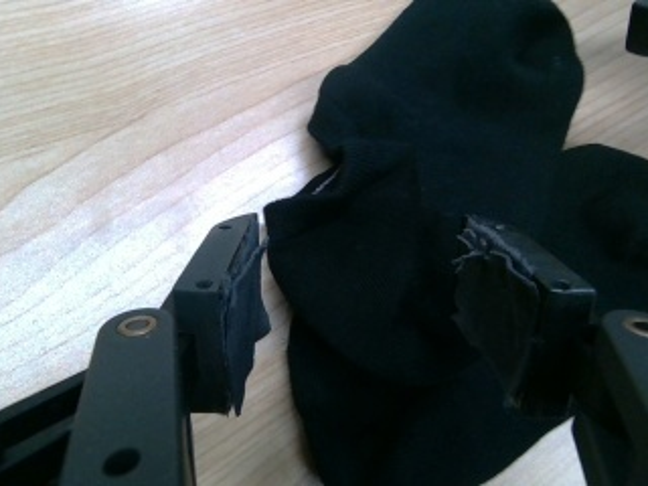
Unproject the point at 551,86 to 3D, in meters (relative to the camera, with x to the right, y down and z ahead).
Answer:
(0.088, -0.061, 0.170)

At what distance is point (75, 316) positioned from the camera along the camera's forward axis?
120 mm

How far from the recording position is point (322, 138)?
146 millimetres

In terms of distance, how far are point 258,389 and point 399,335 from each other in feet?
0.144

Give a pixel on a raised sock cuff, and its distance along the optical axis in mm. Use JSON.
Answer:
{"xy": [363, 274], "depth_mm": 121}

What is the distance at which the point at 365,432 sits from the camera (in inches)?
4.41

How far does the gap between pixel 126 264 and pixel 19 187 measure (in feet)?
0.127

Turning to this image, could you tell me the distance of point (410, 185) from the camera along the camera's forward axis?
0.416 ft

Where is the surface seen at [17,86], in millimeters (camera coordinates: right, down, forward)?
(-96, -49, 134)

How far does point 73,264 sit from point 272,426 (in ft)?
0.240

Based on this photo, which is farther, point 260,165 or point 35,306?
point 260,165

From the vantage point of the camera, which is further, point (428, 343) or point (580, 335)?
point (428, 343)

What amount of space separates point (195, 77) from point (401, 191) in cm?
8.1

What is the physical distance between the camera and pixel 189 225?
13.5cm

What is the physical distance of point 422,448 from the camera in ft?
0.374

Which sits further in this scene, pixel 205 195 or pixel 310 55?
pixel 310 55

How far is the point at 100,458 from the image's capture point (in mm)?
47

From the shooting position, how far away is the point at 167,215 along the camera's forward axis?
0.440 feet
